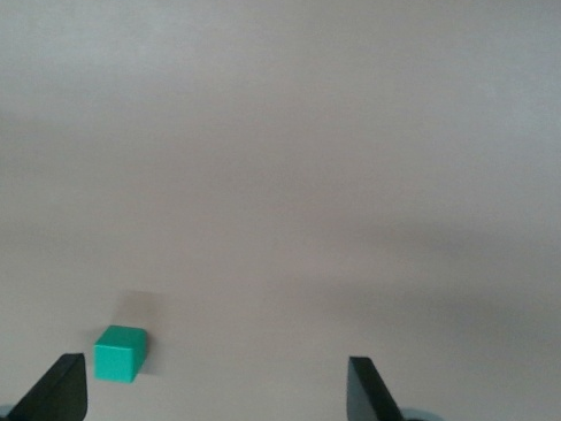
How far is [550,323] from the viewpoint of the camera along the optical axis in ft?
1.837

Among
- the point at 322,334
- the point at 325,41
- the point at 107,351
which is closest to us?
the point at 325,41

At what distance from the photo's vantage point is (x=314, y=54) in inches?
19.32

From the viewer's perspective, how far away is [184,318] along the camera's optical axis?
0.566 meters

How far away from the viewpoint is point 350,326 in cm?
56.5

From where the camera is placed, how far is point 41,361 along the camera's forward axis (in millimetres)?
584

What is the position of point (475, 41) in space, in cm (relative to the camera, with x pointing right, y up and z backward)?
(20.8, 18.1, -48.6)

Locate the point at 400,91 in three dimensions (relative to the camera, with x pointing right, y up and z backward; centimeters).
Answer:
(13.2, 13.2, -49.9)

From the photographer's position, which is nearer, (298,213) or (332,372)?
(298,213)

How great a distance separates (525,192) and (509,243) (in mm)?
61

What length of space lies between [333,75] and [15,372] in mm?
573

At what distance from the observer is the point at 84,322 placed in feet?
1.871

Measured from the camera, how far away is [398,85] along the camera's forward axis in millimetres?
498

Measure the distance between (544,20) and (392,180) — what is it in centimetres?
22.6

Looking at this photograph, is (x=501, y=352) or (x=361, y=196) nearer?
(x=361, y=196)

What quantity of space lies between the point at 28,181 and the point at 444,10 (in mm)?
518

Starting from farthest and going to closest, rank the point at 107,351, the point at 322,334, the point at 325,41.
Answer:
the point at 322,334 > the point at 107,351 > the point at 325,41

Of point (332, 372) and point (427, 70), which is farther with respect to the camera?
point (332, 372)

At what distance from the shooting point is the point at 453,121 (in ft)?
1.659

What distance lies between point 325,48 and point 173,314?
0.371m

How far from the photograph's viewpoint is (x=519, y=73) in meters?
0.493

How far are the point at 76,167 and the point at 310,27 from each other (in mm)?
319

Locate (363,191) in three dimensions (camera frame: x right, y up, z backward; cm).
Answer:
(9.6, 2.2, -52.6)
